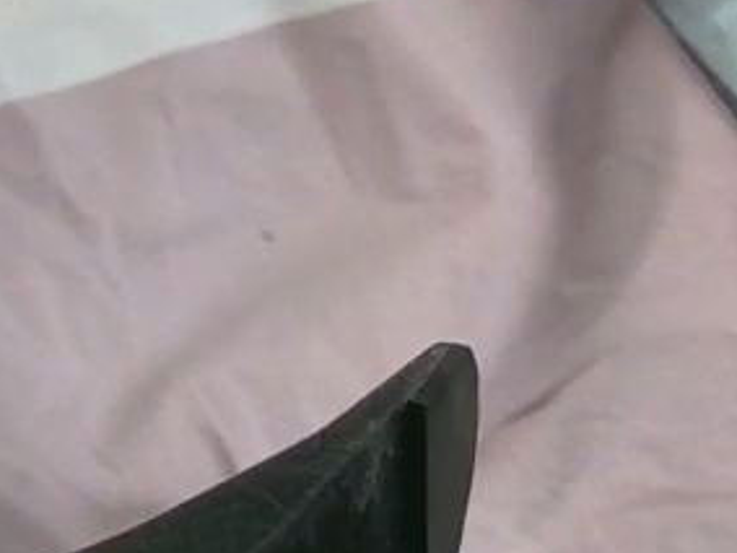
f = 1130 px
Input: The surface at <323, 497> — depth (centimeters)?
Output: 9.7 cm.
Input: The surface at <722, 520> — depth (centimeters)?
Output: 22.3 cm.
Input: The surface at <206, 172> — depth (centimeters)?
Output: 23.9 cm.
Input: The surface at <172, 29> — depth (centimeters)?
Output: 22.2 cm.
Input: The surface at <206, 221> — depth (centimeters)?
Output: 24.7 cm.
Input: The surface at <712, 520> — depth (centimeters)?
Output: 22.5 cm.
